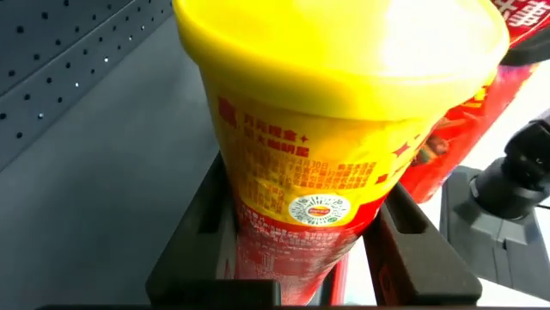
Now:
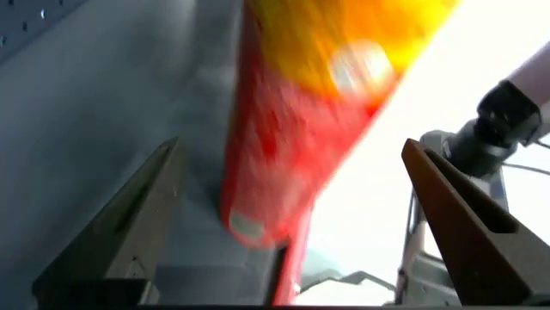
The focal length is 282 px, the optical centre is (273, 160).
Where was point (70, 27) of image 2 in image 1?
[97, 93]
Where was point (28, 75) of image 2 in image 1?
[59, 147]
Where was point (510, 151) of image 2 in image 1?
[544, 195]
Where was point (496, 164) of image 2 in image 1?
[529, 207]
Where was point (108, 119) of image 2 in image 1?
[136, 190]
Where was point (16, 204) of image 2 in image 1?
[46, 293]
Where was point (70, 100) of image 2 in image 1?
[98, 171]
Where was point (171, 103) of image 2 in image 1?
[197, 169]
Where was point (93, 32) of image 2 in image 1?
[119, 96]
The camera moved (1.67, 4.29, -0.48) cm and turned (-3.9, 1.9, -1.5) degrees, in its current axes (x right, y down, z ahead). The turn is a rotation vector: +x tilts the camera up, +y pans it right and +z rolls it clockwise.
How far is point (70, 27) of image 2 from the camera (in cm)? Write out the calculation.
Match in image 1: (97, 93)
Lens distortion: small
With the camera's turn undone = (97, 93) rotated by (3.9, -1.9, 1.5) degrees = (82, 66)
Parallax in y = 66 - 27 = 39 px
Pixels from centre = 66 - 160 = -94 px
Depth = (focal length × move down - pixels from centre × move ahead) / parallax = (282 × 4.29 - (-94) × (-0.48)) / 39 = (1209.78 - 45.12) / 39 = 1164.66 / 39 = 29.9 cm
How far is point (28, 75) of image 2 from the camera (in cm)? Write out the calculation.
Match in image 1: (59, 147)
Lens distortion: small
With the camera's turn undone = (59, 147) rotated by (3.9, -1.9, 1.5) degrees = (43, 121)
Parallax in y = 121 - 75 = 46 px
Pixels from centre = 121 - 160 = -39 px
Depth = (focal length × move down - pixels from centre × move ahead) / parallax = (282 × 4.29 - (-39) × (-0.48)) / 46 = (1209.78 - 18.72) / 46 = 1191.06 / 46 = 25.9 cm
